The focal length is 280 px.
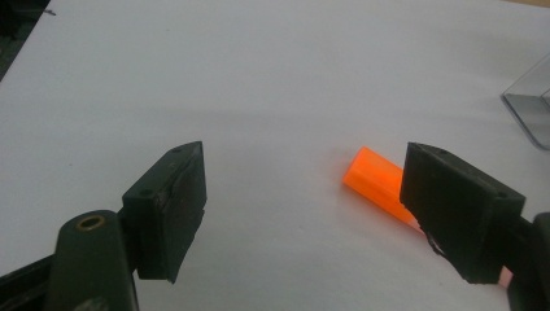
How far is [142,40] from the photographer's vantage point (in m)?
0.193

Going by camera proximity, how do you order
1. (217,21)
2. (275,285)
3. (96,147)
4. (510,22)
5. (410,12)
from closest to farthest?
(275,285), (96,147), (217,21), (410,12), (510,22)

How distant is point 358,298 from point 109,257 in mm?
111

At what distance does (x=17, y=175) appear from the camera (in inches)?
5.09

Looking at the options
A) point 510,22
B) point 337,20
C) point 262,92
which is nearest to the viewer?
point 262,92

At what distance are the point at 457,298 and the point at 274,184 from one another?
0.105m

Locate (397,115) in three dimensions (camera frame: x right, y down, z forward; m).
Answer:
(0.087, -0.028, 0.199)

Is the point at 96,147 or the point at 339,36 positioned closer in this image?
the point at 96,147

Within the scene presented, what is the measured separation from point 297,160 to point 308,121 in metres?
0.031

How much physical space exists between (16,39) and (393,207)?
1477 millimetres

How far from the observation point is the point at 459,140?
19.7 centimetres

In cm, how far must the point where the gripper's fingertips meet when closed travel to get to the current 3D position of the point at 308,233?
4.6

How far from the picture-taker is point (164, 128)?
15.8 centimetres

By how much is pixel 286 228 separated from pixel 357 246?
0.037 meters

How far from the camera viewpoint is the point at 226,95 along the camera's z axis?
0.180 metres

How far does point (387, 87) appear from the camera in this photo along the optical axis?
214 mm

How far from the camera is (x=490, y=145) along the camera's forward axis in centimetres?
20.1

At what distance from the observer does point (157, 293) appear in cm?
11.4

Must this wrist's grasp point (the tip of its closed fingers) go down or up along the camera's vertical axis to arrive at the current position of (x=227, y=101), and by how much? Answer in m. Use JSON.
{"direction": "up", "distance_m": 0.036}

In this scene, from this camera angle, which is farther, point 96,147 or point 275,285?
point 96,147

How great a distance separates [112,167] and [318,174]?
0.108 metres

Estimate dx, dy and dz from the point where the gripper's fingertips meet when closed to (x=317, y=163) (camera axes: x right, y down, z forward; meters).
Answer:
(0.014, 0.003, 0.052)

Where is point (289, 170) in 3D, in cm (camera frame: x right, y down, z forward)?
(0.8, 0.8, 15.8)

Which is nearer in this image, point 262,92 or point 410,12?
point 262,92

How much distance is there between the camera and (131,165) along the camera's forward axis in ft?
0.467

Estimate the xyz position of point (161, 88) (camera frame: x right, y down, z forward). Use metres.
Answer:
(-0.070, -0.041, 0.173)

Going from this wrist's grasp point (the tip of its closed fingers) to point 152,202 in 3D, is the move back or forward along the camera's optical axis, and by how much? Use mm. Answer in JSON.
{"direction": "back", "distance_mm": 48}
